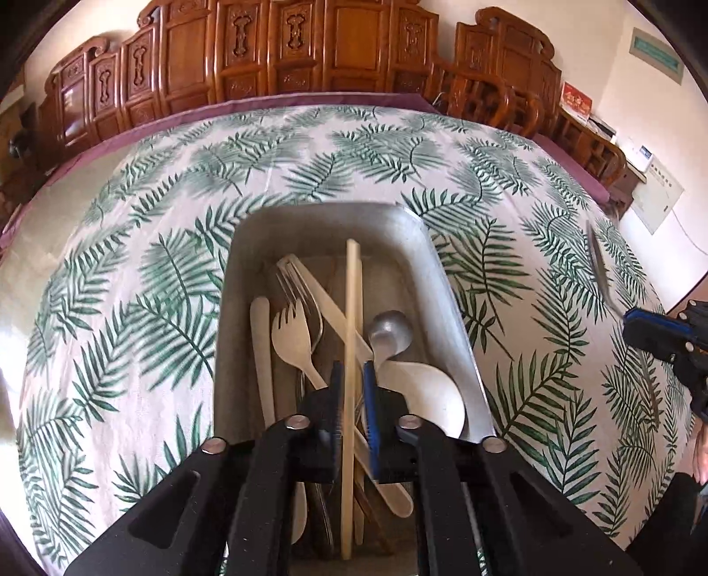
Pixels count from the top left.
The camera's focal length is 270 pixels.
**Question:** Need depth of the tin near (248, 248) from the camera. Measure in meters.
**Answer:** 0.167 m

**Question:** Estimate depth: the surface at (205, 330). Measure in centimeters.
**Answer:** 17.3 cm

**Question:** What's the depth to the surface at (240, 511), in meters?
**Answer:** 0.043 m

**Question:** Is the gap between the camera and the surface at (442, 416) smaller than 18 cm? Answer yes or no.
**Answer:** yes

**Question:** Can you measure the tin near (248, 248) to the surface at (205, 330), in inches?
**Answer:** 2.6 in

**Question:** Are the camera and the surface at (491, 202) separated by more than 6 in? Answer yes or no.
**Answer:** yes

